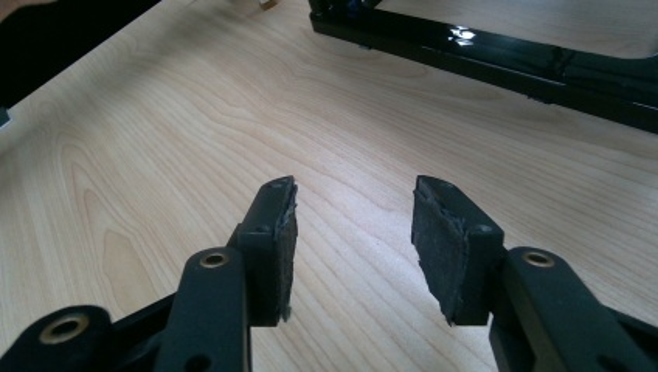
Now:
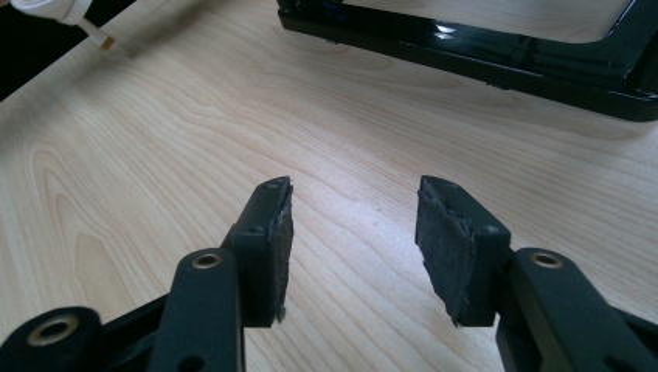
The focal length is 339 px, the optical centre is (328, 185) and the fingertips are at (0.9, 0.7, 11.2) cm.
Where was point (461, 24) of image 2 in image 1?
[495, 33]
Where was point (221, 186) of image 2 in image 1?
[250, 189]
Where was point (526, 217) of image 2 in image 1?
[572, 238]
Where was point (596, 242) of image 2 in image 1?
[650, 268]
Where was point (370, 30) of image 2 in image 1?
[404, 37]
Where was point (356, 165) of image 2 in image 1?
[390, 174]
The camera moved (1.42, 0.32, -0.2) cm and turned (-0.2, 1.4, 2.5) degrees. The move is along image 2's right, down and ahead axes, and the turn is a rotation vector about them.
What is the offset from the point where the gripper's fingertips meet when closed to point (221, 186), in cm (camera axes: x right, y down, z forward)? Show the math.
In image 1: (250, 189)
Lens distortion: small, but the point shifts too little to triangulate reliably
Estimated depth ≈ 21.3 cm
Right of the camera = (x - centre x) * depth / focal length = (221 - 328) * 21.3 / 339 = -6.7 cm
Down from the camera = (y - centre y) * depth / focal length = (186 - 185) * 21.3 / 339 = 0.1 cm
From the fingertips = (right, down, depth) - fingertips = (-6.7, 0.1, 21.3) - (0.9, 0.7, 11.2) = (-7.6, -0.6, 10.1) cm
Is that point where the fingertips would close? no
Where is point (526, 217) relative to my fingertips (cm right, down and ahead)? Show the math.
In image 1: (572, 238)
Lens distortion: small
Corrected for the turn = (572, 238) rotated by (0.2, -1.4, -2.5) degrees = (562, 226)
Shift in x = 562 - 526 = 36 px
Pixels from centre = 562 - 328 = 234 px
Depth = (focal length * move right - pixels from centre * move ahead) / shift = (339 * 1.42 - 234 * (-0.2)) / 36 = (481.38 - (-46.8)) / 36 = 528.18 / 36 = 14.7 cm
Right of the camera = (x - centre x) * depth / focal length = (526 - 328) * 14.7 / 339 = 8.6 cm
Down from the camera = (y - centre y) * depth / focal length = (217 - 185) * 14.7 / 339 = 1.4 cm
From the fingertips = (right, down, depth) - fingertips = (8.6, 1.4, 14.7) - (0.9, 0.7, 11.2) = (7.7, 0.7, 3.5) cm
Is that point where the fingertips would close? no
